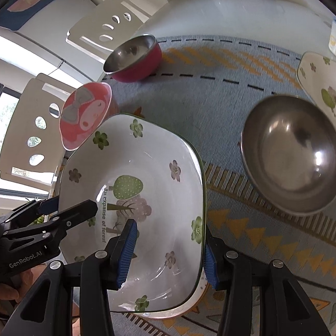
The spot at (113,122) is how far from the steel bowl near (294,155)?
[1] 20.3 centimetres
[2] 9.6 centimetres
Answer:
[1] 20.3 centimetres
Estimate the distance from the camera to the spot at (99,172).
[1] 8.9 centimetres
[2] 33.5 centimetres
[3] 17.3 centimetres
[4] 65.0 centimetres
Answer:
[3] 17.3 centimetres
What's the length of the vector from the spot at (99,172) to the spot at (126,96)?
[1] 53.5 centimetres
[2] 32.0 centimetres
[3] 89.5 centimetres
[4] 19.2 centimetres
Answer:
[4] 19.2 centimetres
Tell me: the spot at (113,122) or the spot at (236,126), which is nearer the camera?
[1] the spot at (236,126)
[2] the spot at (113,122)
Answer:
[2] the spot at (113,122)
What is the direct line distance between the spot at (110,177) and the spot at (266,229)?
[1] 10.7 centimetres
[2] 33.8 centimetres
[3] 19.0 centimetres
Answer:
[3] 19.0 centimetres
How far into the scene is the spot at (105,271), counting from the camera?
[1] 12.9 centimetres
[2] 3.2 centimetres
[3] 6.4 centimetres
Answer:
[3] 6.4 centimetres
